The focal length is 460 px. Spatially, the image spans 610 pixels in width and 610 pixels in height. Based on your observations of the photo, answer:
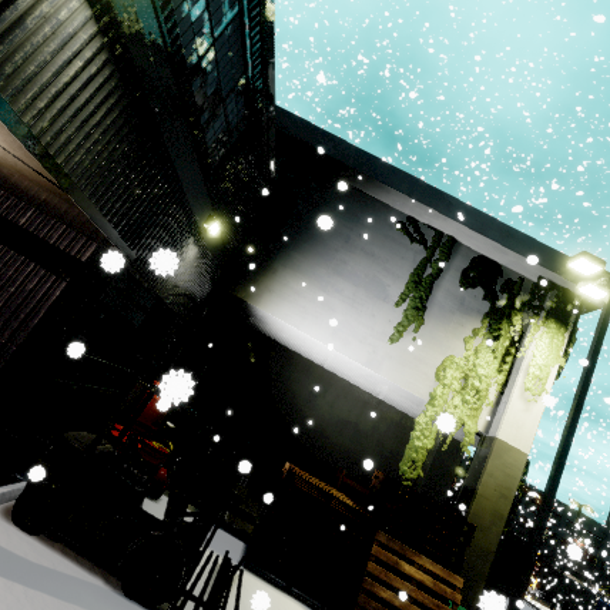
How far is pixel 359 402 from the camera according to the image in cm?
1686

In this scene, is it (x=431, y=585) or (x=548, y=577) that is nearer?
(x=431, y=585)

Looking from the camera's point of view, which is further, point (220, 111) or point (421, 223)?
point (421, 223)

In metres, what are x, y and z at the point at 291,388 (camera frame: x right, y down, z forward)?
(-0.43, 2.92, 16.84)

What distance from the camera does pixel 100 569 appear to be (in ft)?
20.8

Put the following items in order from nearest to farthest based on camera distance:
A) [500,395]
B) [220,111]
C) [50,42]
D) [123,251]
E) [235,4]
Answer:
[50,42]
[123,251]
[235,4]
[220,111]
[500,395]

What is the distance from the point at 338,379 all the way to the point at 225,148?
1057 centimetres

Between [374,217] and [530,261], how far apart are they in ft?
31.4

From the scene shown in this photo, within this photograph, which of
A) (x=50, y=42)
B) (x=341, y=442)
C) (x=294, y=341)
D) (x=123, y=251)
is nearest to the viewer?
(x=50, y=42)

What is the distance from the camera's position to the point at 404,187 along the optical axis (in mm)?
13457

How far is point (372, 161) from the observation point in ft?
44.6

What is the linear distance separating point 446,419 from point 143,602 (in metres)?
4.75

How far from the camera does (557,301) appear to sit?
13.3m

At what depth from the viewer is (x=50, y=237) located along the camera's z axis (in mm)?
6058

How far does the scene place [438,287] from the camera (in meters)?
13.8

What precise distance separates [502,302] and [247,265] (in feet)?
25.8

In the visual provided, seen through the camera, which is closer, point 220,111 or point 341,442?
point 220,111

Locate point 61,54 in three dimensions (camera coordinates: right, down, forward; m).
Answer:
(-2.10, -2.19, 3.87)

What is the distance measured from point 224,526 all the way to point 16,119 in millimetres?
10519

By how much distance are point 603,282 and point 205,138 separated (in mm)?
11067

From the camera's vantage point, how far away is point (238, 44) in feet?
22.4

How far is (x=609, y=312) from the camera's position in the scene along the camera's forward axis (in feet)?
37.3

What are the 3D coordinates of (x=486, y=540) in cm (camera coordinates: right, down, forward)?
(460, 584, 1183)
